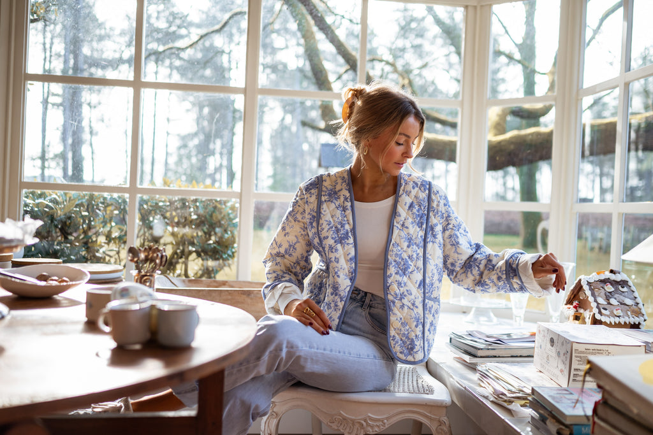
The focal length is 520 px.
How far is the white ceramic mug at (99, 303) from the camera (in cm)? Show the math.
Edges: (95, 287), (95, 323)
Real size ≈ 7.9 cm
Size in the image = 323 − 287 = 36 px
Distance from the camera = focal length × real size ÷ size in the image = 520 × 7.9 ÷ 36 = 114.1 cm
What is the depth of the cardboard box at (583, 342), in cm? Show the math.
Edges: (535, 344), (645, 352)
Real size ≈ 31.8 cm
Size in the image = √((645 − 535)² + (352 − 344)²) = 110 px
Distance from the camera = focal length × real size ÷ size in the image = 520 × 31.8 ÷ 110 = 150.3 cm
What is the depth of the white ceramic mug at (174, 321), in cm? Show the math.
Edges: (176, 301), (176, 347)
Real size ≈ 8.4 cm
Size in the image = 347 − 301 = 46 px
Distance from the camera = focal length × real size ÷ size in the image = 520 × 8.4 ÷ 46 = 95.0 cm
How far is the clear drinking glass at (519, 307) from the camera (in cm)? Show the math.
Edges: (519, 292), (519, 326)
Real size ≈ 15.3 cm
Size in the image = 326 − 292 = 34 px
Distance from the camera = focal length × real size ÷ size in the image = 520 × 15.3 ÷ 34 = 234.0 cm
